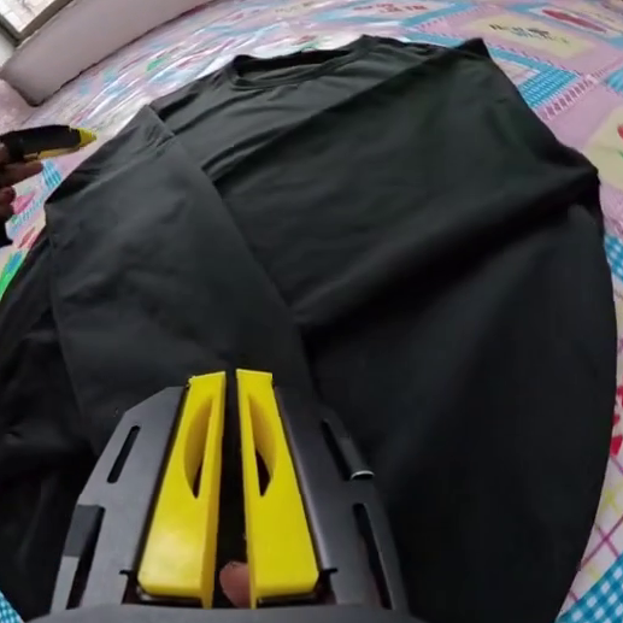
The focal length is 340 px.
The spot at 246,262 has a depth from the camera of 225 millimeters.
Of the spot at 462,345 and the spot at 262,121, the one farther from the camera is the spot at 262,121.
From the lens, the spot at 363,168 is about 267 millimeters away.
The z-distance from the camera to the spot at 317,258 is 224 millimeters.
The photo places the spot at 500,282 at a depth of 184 millimeters.
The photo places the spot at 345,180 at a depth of 263 millimeters.
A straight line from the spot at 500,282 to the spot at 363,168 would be 141 millimeters long.
